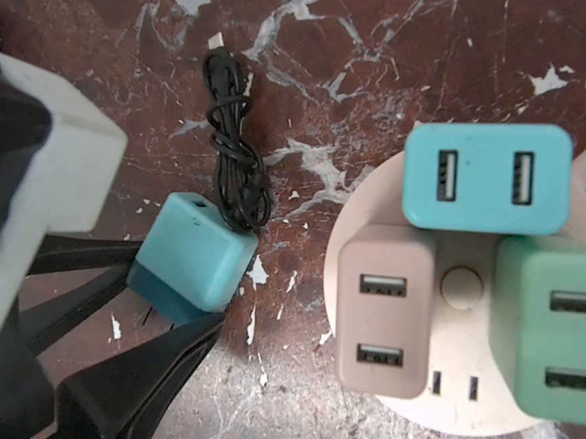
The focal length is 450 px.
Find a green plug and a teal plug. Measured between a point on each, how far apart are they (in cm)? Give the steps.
Green plug: pixel (570, 331), depth ≈ 11.3 cm
Teal plug: pixel (485, 177), depth ≈ 11.5 cm
Gap across the image ≈ 4.1 cm
Depth gap = 11.5 - 11.3 = 0.2 cm
Straight-line distance = √(gap across the image² + depth gap²) = √(4.1² + 0.2²) = 4.1 cm
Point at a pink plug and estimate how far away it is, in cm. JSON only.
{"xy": [385, 318], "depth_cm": 12.3}
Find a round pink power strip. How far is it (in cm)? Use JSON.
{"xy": [455, 409], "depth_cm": 16.4}
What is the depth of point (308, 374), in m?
0.208
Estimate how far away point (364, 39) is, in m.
0.194
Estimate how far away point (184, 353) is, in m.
0.175
